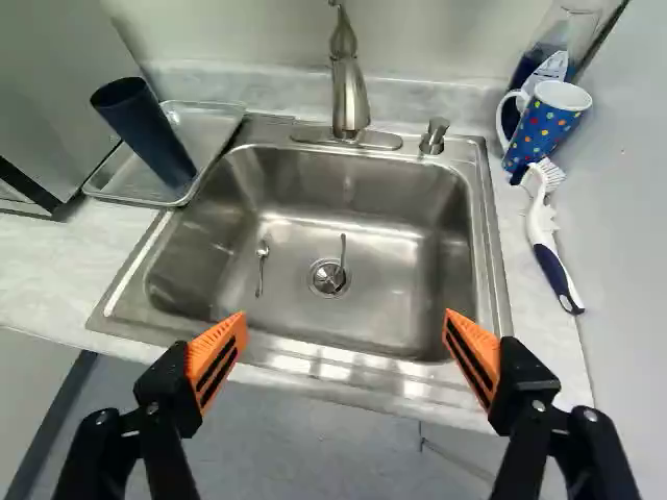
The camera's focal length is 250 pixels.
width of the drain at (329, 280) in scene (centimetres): 11.1
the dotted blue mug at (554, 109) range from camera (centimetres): 37.9
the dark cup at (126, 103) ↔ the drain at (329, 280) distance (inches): 19.4
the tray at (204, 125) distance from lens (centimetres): 61.3
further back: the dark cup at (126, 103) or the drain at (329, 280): drain
